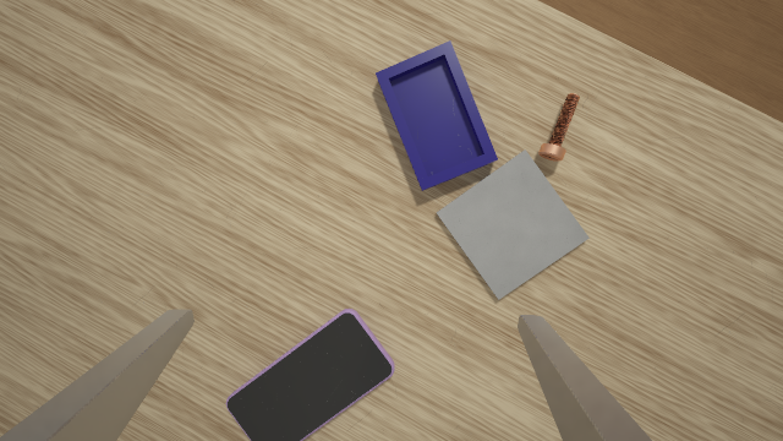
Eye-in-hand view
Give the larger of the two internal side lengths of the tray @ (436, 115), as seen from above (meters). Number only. 0.08
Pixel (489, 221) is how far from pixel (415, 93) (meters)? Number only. 0.12
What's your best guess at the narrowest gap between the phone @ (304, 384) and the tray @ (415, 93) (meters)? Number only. 0.12
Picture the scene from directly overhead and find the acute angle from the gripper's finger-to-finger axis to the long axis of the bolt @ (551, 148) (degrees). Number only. 71
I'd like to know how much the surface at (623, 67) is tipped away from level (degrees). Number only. 0
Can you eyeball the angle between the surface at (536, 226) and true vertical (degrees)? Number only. 90
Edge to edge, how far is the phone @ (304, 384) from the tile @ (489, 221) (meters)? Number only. 0.10
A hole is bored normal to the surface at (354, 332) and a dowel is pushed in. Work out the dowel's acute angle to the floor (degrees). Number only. 90
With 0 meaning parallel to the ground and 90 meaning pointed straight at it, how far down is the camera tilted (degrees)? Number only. 86
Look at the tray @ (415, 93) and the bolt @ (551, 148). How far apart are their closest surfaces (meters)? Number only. 0.03
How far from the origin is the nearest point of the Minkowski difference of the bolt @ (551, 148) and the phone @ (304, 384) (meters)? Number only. 0.20
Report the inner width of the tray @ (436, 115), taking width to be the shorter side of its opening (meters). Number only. 0.05
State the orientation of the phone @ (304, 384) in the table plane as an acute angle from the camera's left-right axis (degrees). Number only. 37
